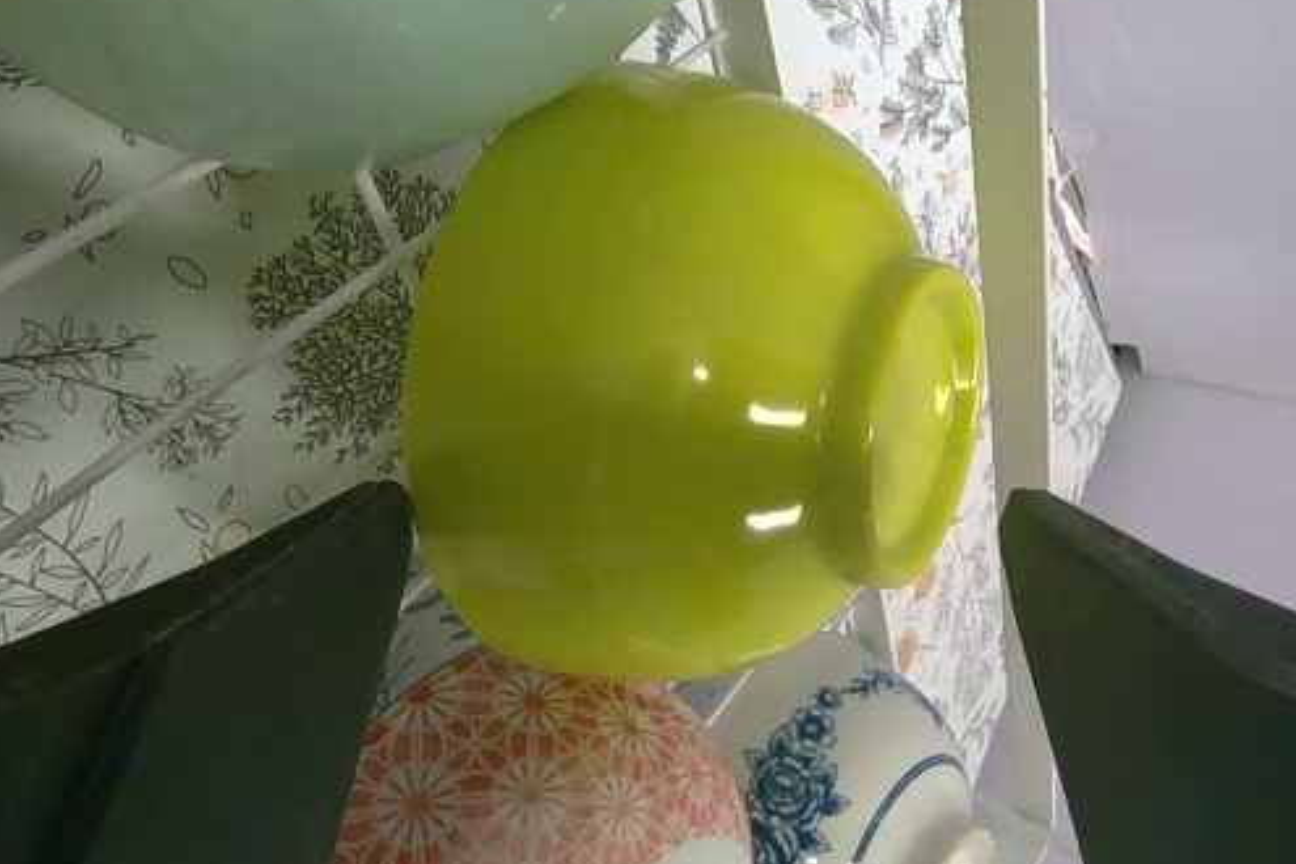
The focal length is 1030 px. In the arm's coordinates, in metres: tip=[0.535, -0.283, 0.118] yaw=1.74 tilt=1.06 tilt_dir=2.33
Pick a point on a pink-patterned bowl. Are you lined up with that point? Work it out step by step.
Pink-patterned bowl: at (543, 844)
Going straight down, the gripper lands at: (703, 513)
Error right in the picture: about -0.022 m
Error up in the picture: about -0.054 m
Picture right, in the arm's axes = (cos(yaw), sin(yaw)) = (cos(1.74), sin(1.74)) = (-0.168, 0.986)
Picture up, in the arm's axes = (-sin(yaw), cos(yaw)) = (-0.986, -0.168)
Move = error right * picture right + error up * picture up = -0.022 * (-0.168, 0.986) + (-0.054) * (-0.986, -0.168) = (0.057, -0.013) m
New position = tip + move = (0.535, -0.283) + (0.057, -0.013) = (0.592, -0.296) m
Length of the move = sqrt(0.057^2 + (-0.013)^2) = 0.058 m
Lined up (within 0.02 m)? 0.058 >= 0.02, so no
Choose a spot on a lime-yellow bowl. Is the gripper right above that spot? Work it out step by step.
Lime-yellow bowl: at (695, 365)
Going straight down, the gripper lands at: (703, 513)
Error right in the picture: about -0.009 m
Error up in the picture: about 0.026 m
Picture right, in the arm's axes = (cos(yaw), sin(yaw)) = (cos(1.74), sin(1.74)) = (-0.168, 0.986)
Picture up, in the arm's axes = (-sin(yaw), cos(yaw)) = (-0.986, -0.168)
Move = error right * picture right + error up * picture up = -0.009 * (-0.168, 0.986) + 0.026 * (-0.986, -0.168) = (-0.024, -0.013) m
New position = tip + move = (0.535, -0.283) + (-0.024, -0.013) = (0.511, -0.296) m
Length of the move = sqrt((-0.024)^2 + (-0.013)^2) = 0.027 m
Lined up (within 0.02 m)? 0.027 >= 0.02, so no
